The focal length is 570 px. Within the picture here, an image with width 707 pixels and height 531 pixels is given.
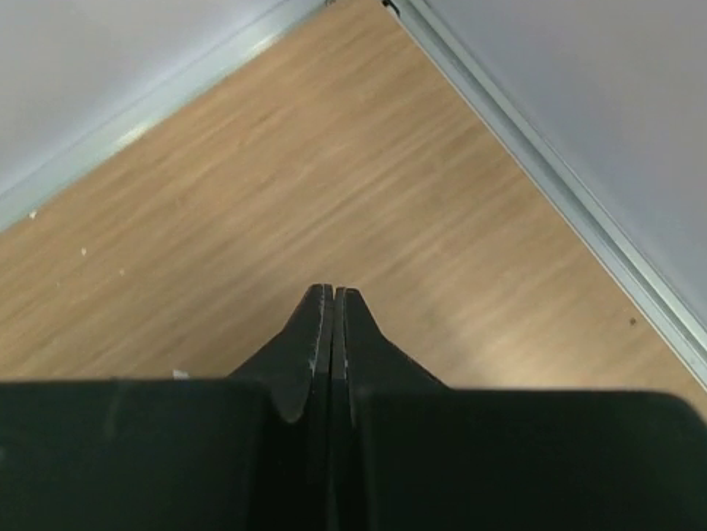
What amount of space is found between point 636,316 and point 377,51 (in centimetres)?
28.1

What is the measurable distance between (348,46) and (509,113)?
141mm

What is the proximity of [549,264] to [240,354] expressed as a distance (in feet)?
0.776

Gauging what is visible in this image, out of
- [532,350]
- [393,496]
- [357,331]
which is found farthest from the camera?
[532,350]

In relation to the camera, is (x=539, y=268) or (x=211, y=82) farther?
(x=211, y=82)

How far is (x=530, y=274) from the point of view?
1.374ft

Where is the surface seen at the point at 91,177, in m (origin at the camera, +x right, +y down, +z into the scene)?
(-0.214, -0.071, 0.458)

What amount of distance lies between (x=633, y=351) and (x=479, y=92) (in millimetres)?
224

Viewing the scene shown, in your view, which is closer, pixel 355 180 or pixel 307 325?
pixel 307 325

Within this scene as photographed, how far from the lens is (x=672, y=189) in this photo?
35.4 cm

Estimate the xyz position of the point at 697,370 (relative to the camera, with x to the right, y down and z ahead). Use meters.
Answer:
(0.247, 0.075, 0.416)

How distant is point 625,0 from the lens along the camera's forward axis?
11.27 inches

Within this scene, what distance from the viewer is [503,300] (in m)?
0.417

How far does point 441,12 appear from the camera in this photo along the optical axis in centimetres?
46.1

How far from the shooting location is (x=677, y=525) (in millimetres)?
31

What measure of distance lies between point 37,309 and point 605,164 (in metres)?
0.438

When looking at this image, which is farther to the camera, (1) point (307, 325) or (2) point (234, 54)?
(2) point (234, 54)

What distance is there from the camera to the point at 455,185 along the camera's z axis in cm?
43.4

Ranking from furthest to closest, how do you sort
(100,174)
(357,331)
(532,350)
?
(100,174) > (532,350) > (357,331)

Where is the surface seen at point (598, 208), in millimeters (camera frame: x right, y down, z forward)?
(181, -42, 422)

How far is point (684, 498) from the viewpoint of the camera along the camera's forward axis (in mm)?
32

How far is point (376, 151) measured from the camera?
1.455 feet

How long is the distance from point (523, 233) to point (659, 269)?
0.100 metres
